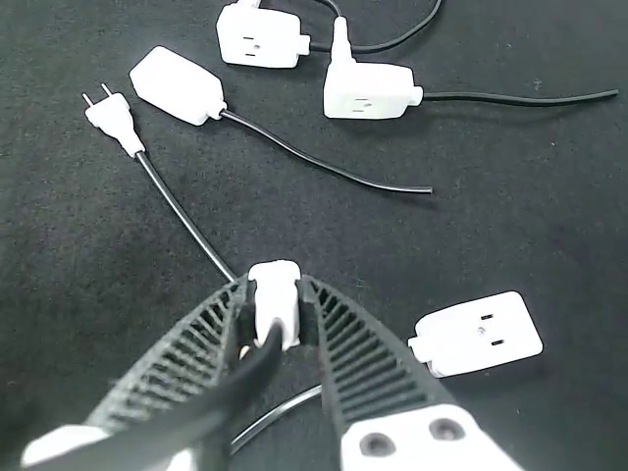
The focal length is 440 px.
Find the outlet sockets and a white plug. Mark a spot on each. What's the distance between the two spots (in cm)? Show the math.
Outlet sockets: at (260, 37), depth ≈ 27.1 cm
White plug: at (273, 299), depth ≈ 12.2 cm
Difference in the image plane ≈ 14.1 cm
Depth difference = 27.1 − 12.2 = 14.9 cm
Distance = √(difference in the image plane² + depth difference²) = √(14.1² + 14.9²) = 20.5 cm
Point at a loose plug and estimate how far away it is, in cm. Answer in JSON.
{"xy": [111, 112], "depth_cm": 26.7}
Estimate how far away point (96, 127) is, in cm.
27.3
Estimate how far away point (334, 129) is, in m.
0.273
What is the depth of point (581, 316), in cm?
22.4
